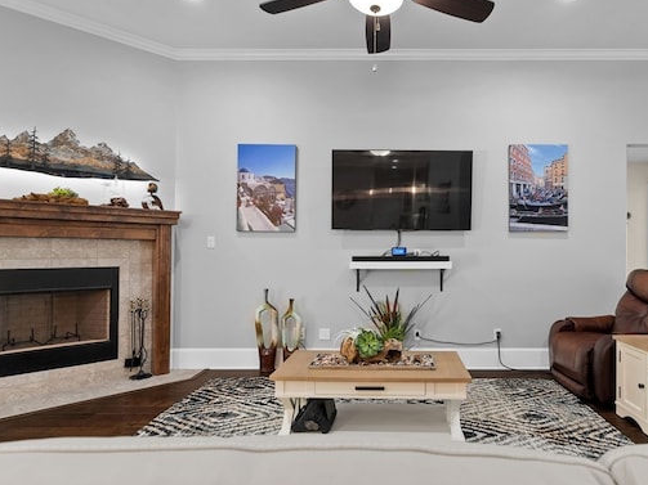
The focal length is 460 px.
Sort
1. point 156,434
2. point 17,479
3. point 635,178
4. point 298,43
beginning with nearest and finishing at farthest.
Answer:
point 17,479 → point 156,434 → point 298,43 → point 635,178

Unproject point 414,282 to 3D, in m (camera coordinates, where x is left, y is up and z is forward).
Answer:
(-0.88, -0.39, 4.35)

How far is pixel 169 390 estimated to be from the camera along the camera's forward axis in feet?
12.4

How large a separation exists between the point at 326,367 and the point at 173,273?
2513mm

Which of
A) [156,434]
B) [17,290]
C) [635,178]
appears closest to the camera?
[156,434]

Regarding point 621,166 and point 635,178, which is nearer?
point 621,166

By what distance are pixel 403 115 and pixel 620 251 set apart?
2458mm

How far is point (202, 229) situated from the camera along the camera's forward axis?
14.9 ft

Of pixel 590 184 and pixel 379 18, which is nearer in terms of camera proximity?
pixel 379 18

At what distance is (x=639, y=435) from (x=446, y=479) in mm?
2936

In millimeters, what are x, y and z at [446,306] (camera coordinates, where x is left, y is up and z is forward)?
(-1184, -621, 4323)

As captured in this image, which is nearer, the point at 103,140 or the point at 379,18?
the point at 379,18

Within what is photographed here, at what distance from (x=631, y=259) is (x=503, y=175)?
430cm

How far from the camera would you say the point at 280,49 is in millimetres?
4455

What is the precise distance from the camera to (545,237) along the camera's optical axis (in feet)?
14.0

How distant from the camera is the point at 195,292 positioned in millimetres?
4533

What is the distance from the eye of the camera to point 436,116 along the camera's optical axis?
4.39 m

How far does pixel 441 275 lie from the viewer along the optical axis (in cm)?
432

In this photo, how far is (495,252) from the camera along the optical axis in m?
4.30

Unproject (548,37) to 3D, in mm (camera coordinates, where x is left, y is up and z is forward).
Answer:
(-2031, 1854, 4009)

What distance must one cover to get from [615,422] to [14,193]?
4693mm

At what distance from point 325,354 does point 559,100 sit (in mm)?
3375

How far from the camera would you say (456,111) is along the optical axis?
14.3 ft
